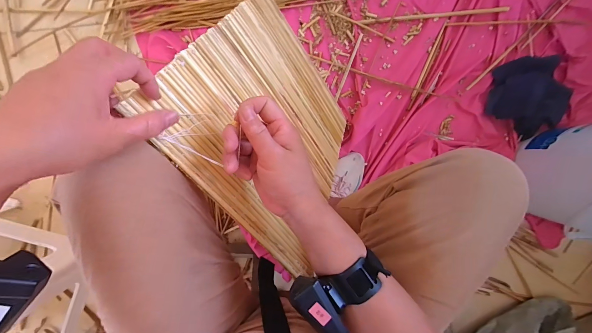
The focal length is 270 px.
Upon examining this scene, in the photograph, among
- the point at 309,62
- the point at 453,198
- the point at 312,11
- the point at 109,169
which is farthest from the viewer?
the point at 312,11

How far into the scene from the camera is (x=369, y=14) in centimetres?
67.9

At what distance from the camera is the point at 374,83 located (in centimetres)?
68.8

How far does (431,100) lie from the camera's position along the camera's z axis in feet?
2.27

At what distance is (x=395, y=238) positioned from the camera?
33.4 cm

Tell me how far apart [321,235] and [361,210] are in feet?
0.56

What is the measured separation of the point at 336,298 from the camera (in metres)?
0.28

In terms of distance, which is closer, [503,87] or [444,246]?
[444,246]

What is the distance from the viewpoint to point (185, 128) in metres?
0.30

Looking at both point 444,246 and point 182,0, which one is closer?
point 444,246

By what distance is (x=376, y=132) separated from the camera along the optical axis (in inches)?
27.52

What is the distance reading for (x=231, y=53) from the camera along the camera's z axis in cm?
38.8

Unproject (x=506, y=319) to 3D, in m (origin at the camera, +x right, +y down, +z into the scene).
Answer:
(0.527, 0.382, 0.678)

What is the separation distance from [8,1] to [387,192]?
2.919ft

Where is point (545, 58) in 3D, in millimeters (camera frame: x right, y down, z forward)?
(658, -284, 714)

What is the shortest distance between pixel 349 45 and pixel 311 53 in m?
0.10

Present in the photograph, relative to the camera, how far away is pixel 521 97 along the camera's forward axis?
684mm

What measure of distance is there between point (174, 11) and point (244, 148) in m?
0.53

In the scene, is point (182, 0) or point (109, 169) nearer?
point (109, 169)

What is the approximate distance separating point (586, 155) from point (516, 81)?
0.24m

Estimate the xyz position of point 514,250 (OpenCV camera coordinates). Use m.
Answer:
(0.593, 0.228, 0.735)

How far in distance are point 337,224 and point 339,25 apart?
575 millimetres

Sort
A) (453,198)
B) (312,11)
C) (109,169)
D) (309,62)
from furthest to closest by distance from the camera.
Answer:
1. (312,11)
2. (309,62)
3. (453,198)
4. (109,169)
